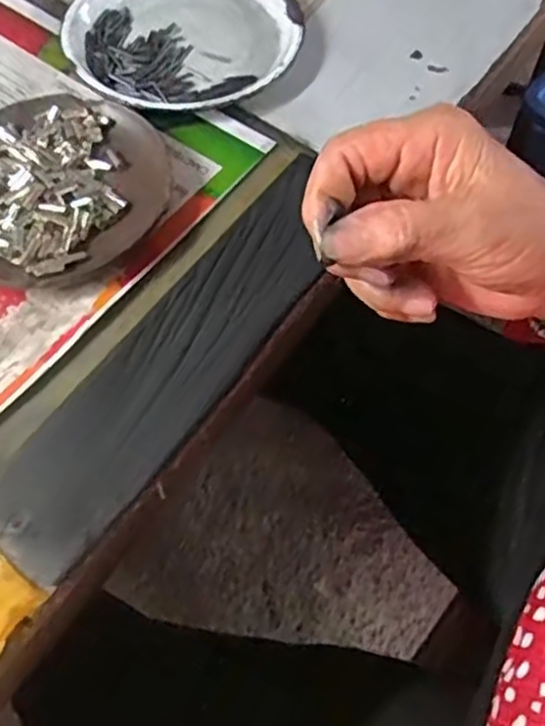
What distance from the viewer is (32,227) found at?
1.098ft

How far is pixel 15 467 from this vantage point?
30.1cm

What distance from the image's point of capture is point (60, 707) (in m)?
0.484

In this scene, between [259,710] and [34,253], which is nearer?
[34,253]

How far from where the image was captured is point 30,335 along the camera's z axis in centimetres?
32.9

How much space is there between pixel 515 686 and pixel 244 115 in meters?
0.316

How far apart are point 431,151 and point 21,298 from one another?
19.7 cm

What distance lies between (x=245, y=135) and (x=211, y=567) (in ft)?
2.199

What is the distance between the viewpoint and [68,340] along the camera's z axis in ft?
1.074

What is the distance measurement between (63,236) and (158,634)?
0.297 metres

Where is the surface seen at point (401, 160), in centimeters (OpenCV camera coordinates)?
(4.8, -7.5, 26.5)

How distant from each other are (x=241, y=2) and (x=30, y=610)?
1.161ft

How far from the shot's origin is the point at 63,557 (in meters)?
0.281

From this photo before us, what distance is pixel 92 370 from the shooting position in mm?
327

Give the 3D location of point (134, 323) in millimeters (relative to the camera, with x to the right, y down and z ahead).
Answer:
(-64, -19, 337)

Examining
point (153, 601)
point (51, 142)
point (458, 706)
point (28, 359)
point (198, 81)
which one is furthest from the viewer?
point (153, 601)

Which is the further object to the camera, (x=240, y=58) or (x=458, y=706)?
(x=458, y=706)

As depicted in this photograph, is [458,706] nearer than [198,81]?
No

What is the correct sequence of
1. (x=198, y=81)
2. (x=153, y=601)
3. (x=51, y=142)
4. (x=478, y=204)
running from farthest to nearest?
(x=153, y=601) → (x=198, y=81) → (x=51, y=142) → (x=478, y=204)

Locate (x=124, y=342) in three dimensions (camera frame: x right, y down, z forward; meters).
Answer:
(-0.067, -0.010, 0.334)

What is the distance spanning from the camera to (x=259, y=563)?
942 mm

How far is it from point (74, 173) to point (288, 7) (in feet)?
0.567

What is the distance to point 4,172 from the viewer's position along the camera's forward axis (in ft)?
1.129
